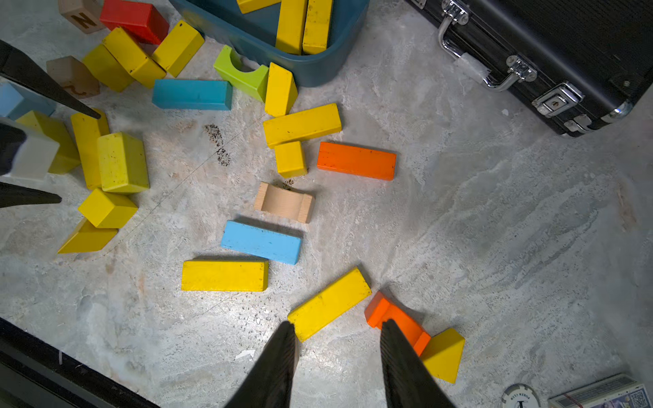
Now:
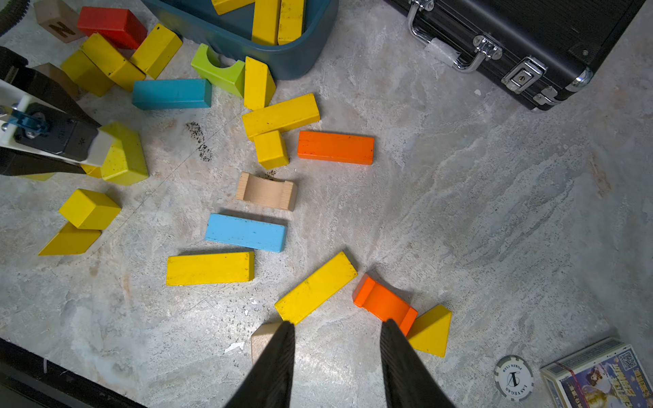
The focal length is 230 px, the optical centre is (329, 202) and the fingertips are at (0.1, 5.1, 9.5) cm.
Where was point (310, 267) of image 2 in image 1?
[324, 280]
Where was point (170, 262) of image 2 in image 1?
[185, 267]
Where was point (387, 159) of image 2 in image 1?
[407, 176]
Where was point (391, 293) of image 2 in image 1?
[403, 313]
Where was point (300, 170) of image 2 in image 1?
[318, 182]
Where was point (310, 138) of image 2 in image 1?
[331, 150]
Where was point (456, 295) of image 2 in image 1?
[469, 320]
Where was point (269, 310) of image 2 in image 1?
[281, 320]
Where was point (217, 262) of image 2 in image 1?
[232, 270]
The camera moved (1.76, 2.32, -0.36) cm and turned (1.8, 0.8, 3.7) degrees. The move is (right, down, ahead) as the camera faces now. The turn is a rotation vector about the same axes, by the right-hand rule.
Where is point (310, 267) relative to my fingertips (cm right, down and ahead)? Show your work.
Same point in image 1: (324, 280)
Lens distortion: small
With the camera's turn undone = (324, 280) rotated by (-1.8, -0.8, -3.7) degrees = (326, 288)
Disparity in y = 288 - 267 = 21 px
Pixels from centre = 288 - 202 = 86 px
Depth = (focal length * move down - pixels from centre * move ahead) / disparity = (230 * 2.32 - 86 * (-0.36)) / 21 = (533.6 - (-30.96)) / 21 = 564.56 / 21 = 26.9 cm
Right of the camera ~ -2.2 cm
Down from the camera ~ 7.1 cm
Offset = (right, down, depth) - fingertips = (-2.2, 7.1, 26.9) - (0.1, 5.1, 9.5) = (-2.3, 2.0, 17.4) cm
Between the fingers? no
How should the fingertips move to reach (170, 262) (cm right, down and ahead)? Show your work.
Same point in image 1: (185, 267)
Lens distortion: small
With the camera's turn undone = (185, 267) rotated by (-1.8, -0.8, -3.7) degrees = (184, 285)
Disparity in y = 285 - 262 = 23 px
Pixels from centre = 285 - 202 = 83 px
Depth = (focal length * move down - pixels from centre * move ahead) / disparity = (230 * 2.32 - 83 * (-0.36)) / 23 = (533.6 - (-29.88)) / 23 = 563.48 / 23 = 24.5 cm
Right of the camera ~ -17.1 cm
Down from the camera ~ 6.1 cm
Offset = (right, down, depth) - fingertips = (-17.1, 6.1, 24.5) - (0.1, 5.1, 9.5) = (-17.2, 1.0, 15.0) cm
Between the fingers? no
